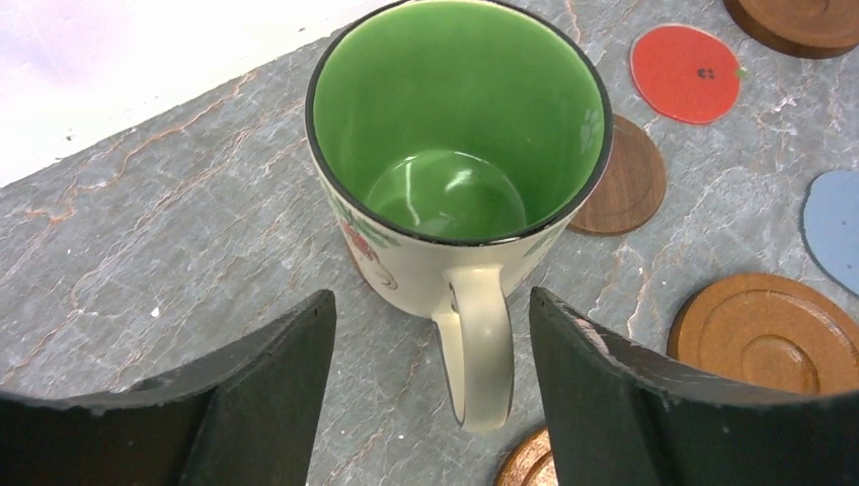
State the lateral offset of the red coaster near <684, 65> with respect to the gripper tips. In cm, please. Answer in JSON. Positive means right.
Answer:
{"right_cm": 18.0}
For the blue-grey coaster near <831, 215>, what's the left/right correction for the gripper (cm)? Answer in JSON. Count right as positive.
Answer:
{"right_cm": 24.7}
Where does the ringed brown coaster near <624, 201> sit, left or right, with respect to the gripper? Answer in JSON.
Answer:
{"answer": "right"}
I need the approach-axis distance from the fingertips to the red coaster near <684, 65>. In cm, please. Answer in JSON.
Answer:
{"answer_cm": 21.3}
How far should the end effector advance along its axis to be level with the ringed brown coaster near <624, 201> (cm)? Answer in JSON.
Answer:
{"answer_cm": 10.5}
